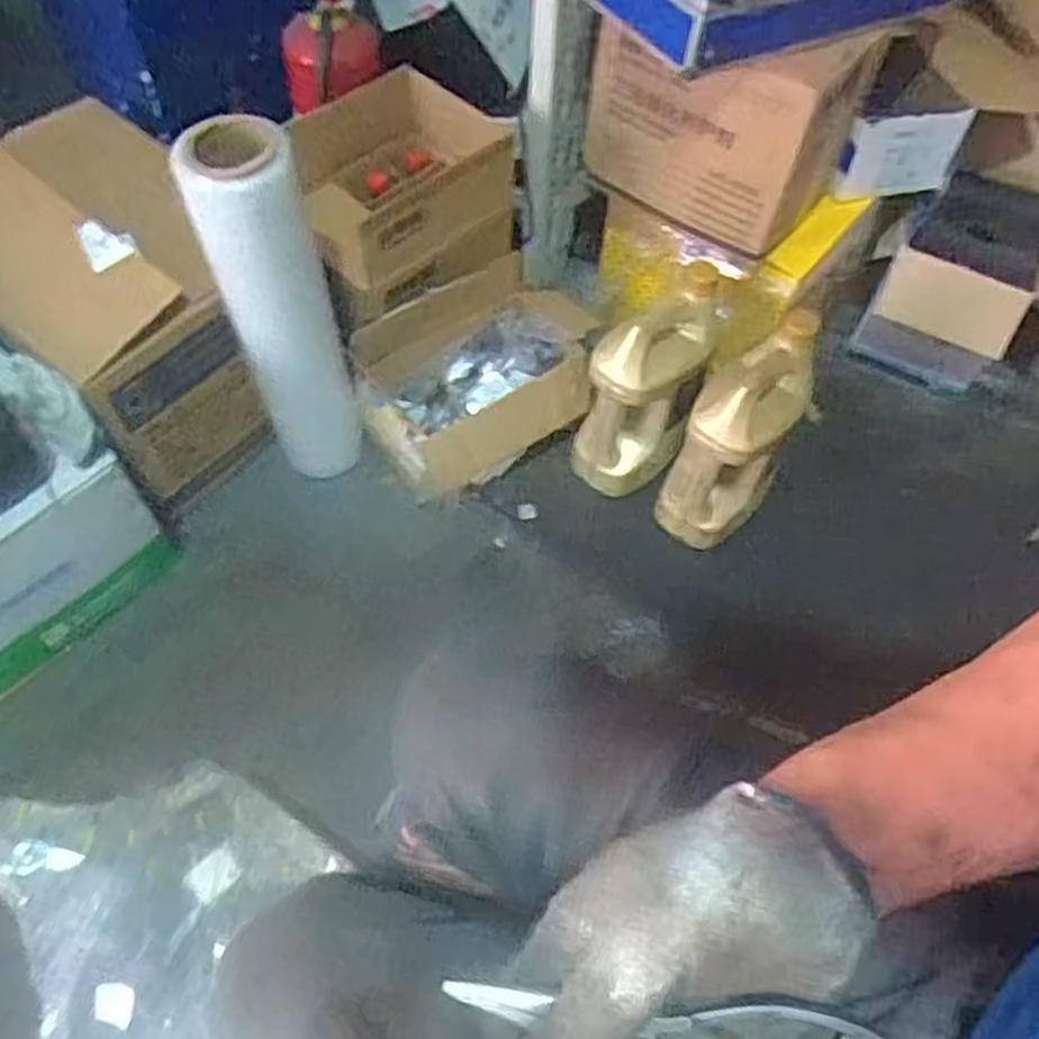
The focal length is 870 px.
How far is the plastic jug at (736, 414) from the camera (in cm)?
120.1
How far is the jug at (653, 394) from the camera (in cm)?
123.5
